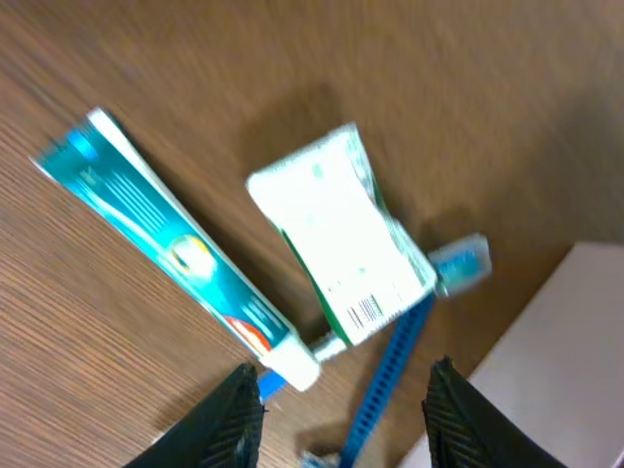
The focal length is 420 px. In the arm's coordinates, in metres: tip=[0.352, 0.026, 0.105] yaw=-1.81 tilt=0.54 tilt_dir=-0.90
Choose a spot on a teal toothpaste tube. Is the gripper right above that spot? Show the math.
Teal toothpaste tube: pixel (92, 161)
Where the gripper would land: (268, 303)
Gap right in the picture ~ -0.070 m
Gap up in the picture ~ 0.060 m
Picture right, in the arm's axes = (cos(yaw), sin(yaw)) = (cos(-1.81), sin(-1.81)) = (-0.237, -0.972)
Picture up, in the arm's axes = (-sin(yaw), cos(yaw)) = (0.972, -0.237)
Move = gap right * picture right + gap up * picture up = -0.070 * (-0.237, -0.972) + 0.060 * (0.972, -0.237) = (0.075, 0.054) m
Target = tip + move = (0.352, 0.026) + (0.075, 0.054) = (0.427, 0.080) m
Length of the move = sqrt(0.075**2 + 0.054**2) = 0.092 m
Lined up (within 0.02 m)? 0.092 >= 0.02, so no
